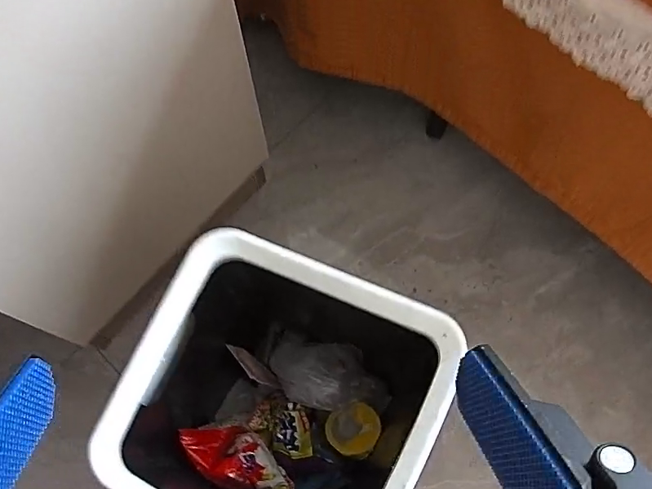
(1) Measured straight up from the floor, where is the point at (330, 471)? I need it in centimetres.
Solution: 7.9 cm
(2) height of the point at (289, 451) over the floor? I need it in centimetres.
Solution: 12.3 cm
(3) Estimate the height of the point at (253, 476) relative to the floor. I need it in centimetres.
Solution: 15.9 cm
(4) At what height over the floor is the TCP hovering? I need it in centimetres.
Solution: 49.5 cm
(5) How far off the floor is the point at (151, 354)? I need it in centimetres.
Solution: 29.4 cm
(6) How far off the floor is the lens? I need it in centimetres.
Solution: 62.7 cm
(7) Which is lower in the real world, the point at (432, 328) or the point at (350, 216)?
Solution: the point at (350, 216)
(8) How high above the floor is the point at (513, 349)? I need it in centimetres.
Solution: 0.0 cm
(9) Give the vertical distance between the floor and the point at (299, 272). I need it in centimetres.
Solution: 29.3 cm
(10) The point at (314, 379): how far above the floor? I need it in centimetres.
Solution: 13.8 cm
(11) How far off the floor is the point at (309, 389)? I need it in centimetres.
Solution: 13.5 cm
